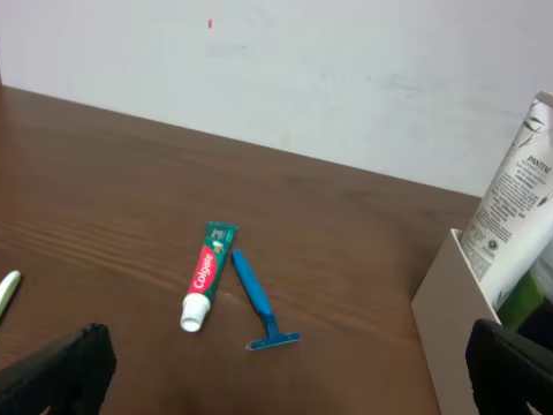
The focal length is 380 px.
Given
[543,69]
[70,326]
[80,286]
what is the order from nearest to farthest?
[70,326], [80,286], [543,69]

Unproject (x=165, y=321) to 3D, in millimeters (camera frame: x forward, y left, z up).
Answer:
(297, 88, -90)

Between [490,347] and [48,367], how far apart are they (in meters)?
0.093

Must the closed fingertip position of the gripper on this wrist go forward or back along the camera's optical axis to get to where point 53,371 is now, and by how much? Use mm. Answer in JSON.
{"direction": "back", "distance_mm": 22}

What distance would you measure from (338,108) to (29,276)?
0.449 meters

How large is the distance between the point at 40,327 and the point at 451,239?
0.325 metres

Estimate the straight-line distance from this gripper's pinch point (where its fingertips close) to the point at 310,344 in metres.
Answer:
0.223

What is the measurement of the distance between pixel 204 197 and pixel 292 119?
217 millimetres

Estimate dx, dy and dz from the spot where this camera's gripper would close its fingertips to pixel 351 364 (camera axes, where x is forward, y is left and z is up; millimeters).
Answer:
(197, -59, -90)

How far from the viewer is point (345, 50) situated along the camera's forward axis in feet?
1.737

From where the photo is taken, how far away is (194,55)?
56.9 centimetres

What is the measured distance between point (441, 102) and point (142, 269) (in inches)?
18.37

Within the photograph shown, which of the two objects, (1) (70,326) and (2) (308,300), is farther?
(2) (308,300)

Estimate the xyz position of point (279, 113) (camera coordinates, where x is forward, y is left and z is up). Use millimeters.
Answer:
(591, -5, 148)

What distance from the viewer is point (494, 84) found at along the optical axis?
0.520 meters

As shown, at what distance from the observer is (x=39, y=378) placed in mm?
70

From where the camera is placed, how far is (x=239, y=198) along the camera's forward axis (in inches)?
18.53

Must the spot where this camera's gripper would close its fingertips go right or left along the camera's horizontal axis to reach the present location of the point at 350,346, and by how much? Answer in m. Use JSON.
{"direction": "right", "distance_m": 0.061}

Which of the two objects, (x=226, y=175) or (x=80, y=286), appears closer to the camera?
(x=80, y=286)

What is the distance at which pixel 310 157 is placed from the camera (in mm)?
618

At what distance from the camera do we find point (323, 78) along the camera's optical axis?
1.819 feet

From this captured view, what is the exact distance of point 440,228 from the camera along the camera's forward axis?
1.638ft

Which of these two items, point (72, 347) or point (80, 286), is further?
point (80, 286)

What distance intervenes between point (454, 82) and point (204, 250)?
1.400ft

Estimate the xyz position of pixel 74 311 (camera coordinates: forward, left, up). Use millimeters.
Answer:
(289, 156, -81)

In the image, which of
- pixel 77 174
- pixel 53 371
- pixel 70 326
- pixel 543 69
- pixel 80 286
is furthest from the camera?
pixel 543 69

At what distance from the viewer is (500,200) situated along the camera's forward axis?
266 millimetres
